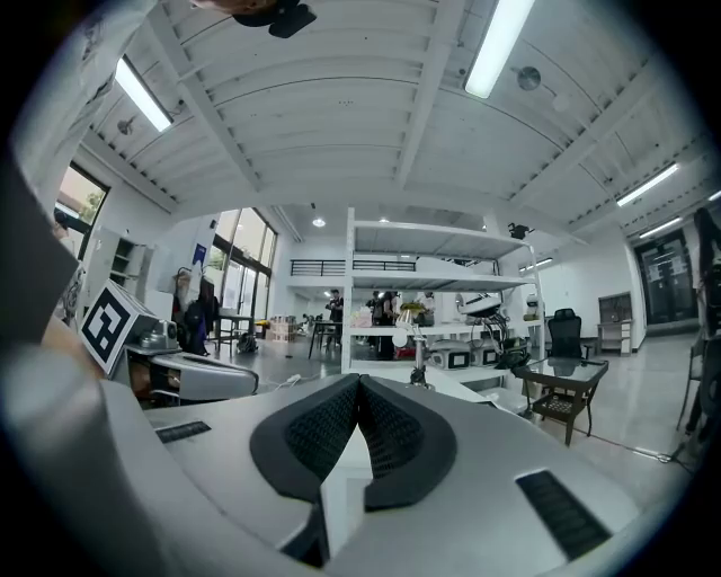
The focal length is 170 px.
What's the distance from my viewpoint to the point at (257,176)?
1.79 m.
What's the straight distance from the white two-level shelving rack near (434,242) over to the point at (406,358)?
1.39 m.
